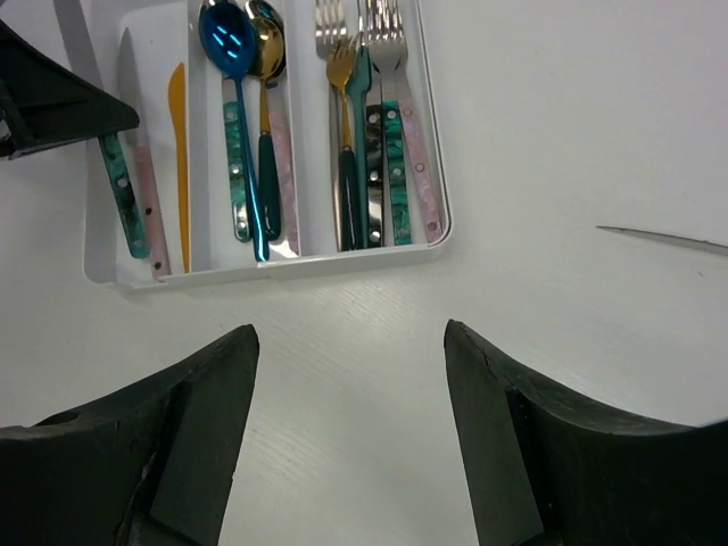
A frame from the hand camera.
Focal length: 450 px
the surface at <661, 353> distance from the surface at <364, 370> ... 8.1 inches
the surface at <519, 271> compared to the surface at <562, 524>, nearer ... the surface at <562, 524>
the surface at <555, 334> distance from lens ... 12.4 inches
